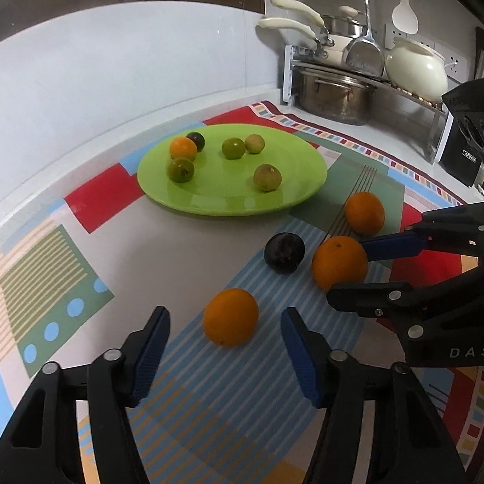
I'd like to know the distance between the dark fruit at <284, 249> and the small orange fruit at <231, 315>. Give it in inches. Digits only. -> 2.4
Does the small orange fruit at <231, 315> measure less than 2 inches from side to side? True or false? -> True.
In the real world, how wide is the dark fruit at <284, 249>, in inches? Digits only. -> 1.1
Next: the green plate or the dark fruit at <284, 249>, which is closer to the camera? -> dark fruit
